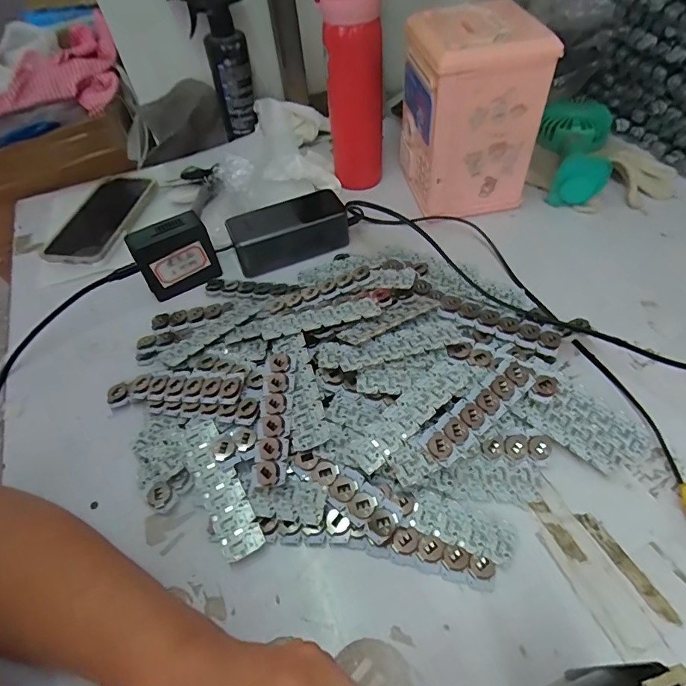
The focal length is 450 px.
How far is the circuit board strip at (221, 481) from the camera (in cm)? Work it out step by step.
Opposite edges: (188, 422), (247, 556)
Actual size ≈ 11.2 cm
Size in the image = √((247 − 188)² + (556 − 422)²) = 146 px
Distance = focal length × actual size / size in the image = 450 × 11.2 / 146 = 34.5 cm
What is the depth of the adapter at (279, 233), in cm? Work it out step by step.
Opposite edges: (234, 249), (346, 211)
Actual size ≈ 13.3 cm
Size in the image = √((346 − 234)² + (249 − 211)²) = 118 px
Distance = focal length × actual size / size in the image = 450 × 13.3 / 118 = 50.7 cm
